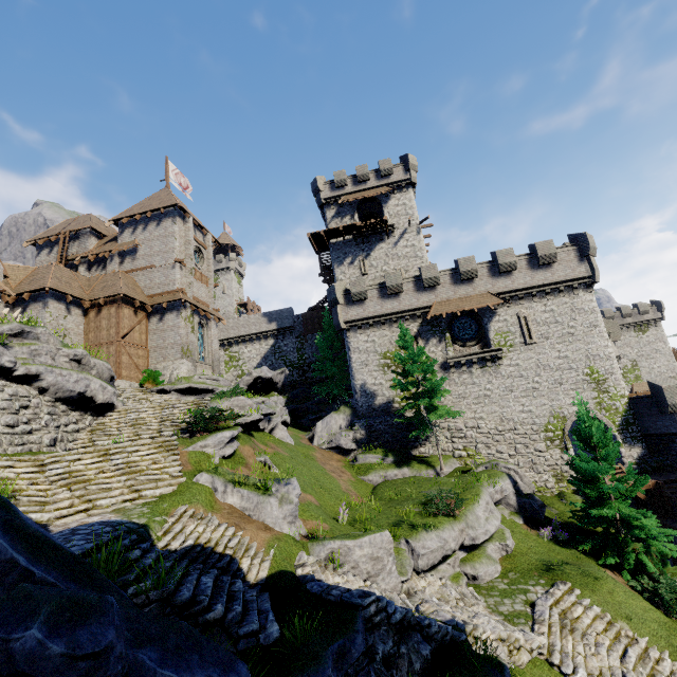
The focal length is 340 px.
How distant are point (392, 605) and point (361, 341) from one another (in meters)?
21.6

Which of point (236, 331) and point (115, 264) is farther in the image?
point (236, 331)

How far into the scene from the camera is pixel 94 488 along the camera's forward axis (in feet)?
33.7

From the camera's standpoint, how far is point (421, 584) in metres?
12.4

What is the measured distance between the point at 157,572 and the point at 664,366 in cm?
7086

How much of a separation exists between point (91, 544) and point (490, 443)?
24360 millimetres

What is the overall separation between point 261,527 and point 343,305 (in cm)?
2051

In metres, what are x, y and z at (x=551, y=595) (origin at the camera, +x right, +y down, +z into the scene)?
(8.03, 9.67, 12.76)

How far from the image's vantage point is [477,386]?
1029 inches

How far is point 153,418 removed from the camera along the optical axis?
54.9ft

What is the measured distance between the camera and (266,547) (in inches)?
387

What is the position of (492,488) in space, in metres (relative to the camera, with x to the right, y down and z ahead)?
(8.33, 8.10, 18.33)

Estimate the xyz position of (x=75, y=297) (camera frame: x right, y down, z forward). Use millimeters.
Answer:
(-19402, -3006, 24984)

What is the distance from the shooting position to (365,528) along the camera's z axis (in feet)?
45.4

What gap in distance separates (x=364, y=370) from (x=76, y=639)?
2505cm

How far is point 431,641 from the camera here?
317 inches

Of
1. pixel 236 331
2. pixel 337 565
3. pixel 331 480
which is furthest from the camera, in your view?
pixel 236 331

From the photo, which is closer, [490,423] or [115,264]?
[490,423]

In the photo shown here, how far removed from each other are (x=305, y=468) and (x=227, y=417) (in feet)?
19.9

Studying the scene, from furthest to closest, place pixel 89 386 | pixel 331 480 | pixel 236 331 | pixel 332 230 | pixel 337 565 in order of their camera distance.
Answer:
pixel 236 331 > pixel 332 230 > pixel 331 480 > pixel 89 386 > pixel 337 565

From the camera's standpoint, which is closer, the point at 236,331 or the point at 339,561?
the point at 339,561

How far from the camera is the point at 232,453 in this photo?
1528 centimetres

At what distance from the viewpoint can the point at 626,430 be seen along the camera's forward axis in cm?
2384
